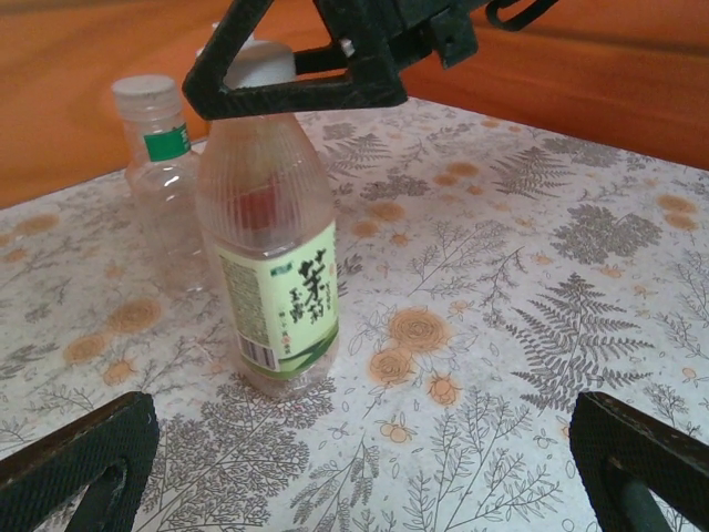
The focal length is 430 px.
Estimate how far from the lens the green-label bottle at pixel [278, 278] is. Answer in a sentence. I'd estimate 21.4 centimeters.
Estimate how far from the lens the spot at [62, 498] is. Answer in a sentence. I'd estimate 6.7 centimeters.
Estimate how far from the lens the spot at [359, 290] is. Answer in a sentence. I'd estimate 36.1 centimeters.
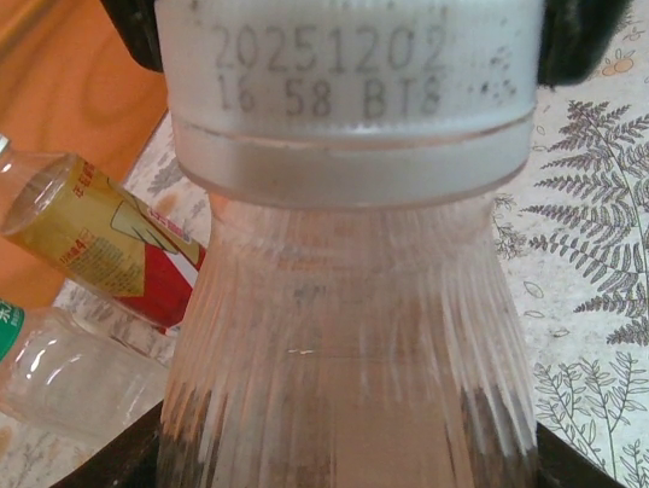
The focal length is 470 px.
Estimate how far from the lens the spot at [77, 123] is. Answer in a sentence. I'd estimate 60.3 centimeters.
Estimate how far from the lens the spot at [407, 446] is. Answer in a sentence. I'd estimate 6.1 centimeters.
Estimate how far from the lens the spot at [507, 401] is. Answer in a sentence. I'd estimate 6.6 centimeters.
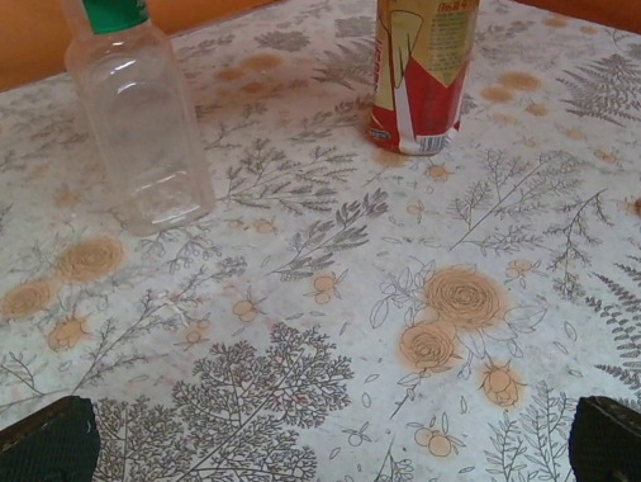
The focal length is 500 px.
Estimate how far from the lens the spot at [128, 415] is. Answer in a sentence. I'd estimate 22.3 centimeters.
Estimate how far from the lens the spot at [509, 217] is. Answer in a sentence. I'd estimate 32.3 centimeters.
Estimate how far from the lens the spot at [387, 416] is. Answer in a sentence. I'd estimate 22.2 centimeters.
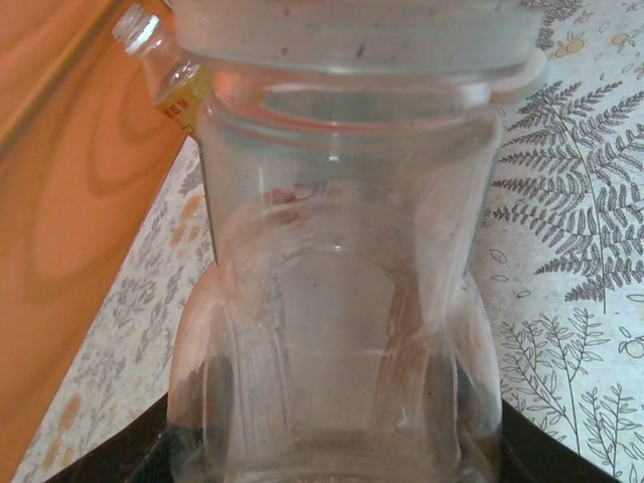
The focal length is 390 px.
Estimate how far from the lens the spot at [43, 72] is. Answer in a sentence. I'd estimate 53.0 centimeters.
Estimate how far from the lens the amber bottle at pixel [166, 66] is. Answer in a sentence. I'd estimate 26.0 centimeters.
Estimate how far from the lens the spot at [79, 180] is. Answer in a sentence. I'd estimate 55.5 centimeters.
